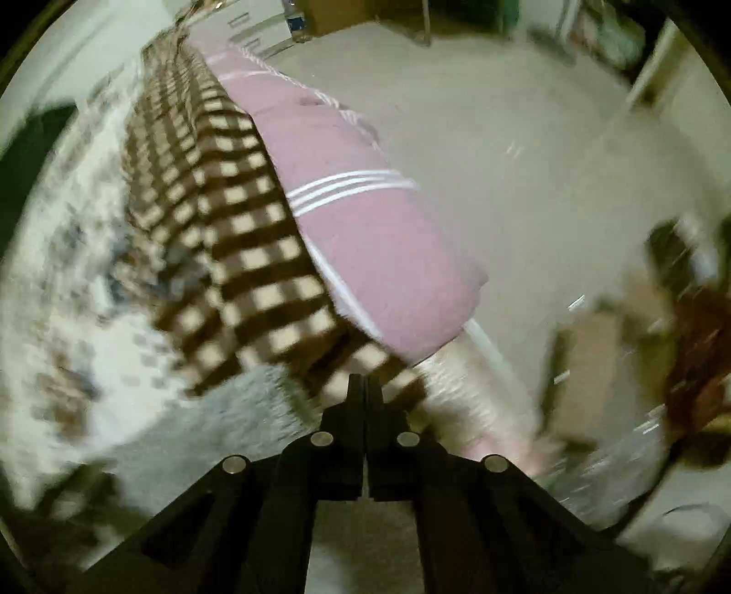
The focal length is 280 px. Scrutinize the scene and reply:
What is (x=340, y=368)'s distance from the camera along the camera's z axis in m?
0.15

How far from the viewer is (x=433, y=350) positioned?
16.8cm

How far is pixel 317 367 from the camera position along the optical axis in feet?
0.49

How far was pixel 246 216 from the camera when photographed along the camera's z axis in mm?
157

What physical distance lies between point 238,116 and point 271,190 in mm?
99

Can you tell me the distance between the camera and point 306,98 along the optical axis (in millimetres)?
218

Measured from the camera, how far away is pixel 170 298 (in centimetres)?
15.1

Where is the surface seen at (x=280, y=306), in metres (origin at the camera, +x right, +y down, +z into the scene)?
(-0.046, -0.002, 0.151)

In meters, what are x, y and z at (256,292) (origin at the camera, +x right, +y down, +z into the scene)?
(-0.060, -0.010, 0.150)

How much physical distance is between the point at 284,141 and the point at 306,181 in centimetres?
5.1

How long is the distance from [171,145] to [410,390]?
27.8cm

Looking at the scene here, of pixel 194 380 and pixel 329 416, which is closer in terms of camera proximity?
pixel 329 416

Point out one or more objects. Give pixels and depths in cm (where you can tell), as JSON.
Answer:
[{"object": "pants", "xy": [219, 424], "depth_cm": 13.3}, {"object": "pink sheet", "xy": [366, 238], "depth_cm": 16.4}, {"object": "cardboard box", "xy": [589, 361]}]

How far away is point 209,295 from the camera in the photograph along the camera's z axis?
0.485ft

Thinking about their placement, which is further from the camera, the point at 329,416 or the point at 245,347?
the point at 245,347

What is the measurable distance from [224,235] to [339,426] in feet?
0.43

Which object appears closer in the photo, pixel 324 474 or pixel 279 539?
pixel 279 539

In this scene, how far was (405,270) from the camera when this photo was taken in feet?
0.54
